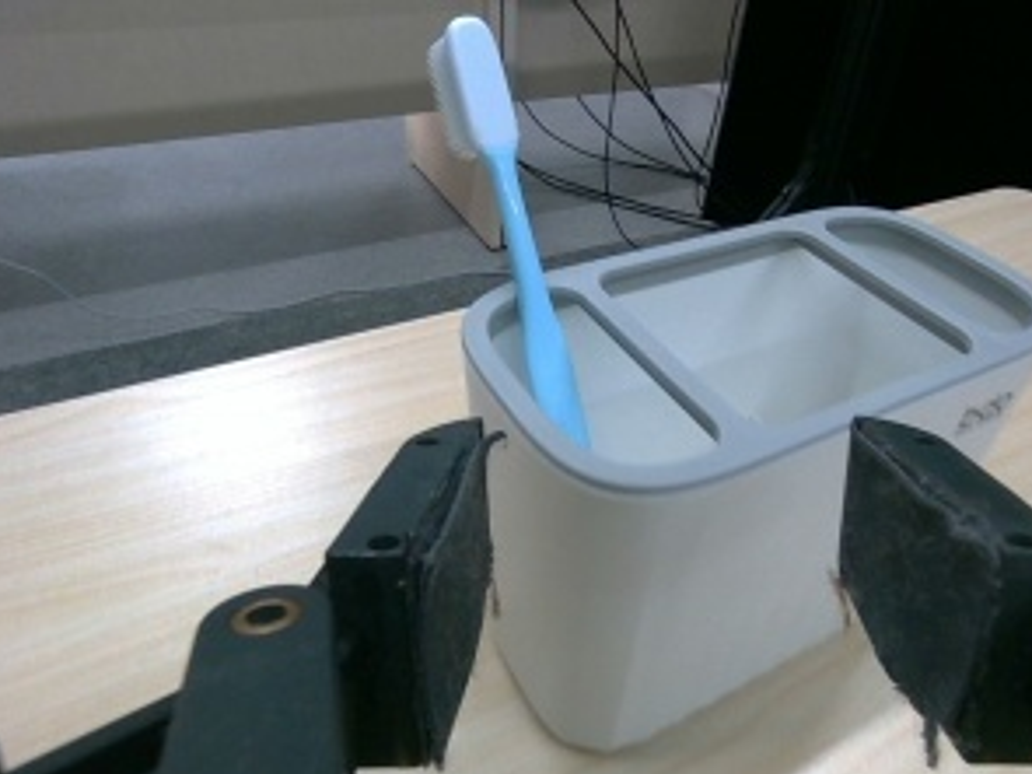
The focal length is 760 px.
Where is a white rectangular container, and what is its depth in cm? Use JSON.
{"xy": [774, 327], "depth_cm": 24.5}
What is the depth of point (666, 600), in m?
0.162
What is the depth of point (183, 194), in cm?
184.8
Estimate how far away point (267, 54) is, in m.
1.256
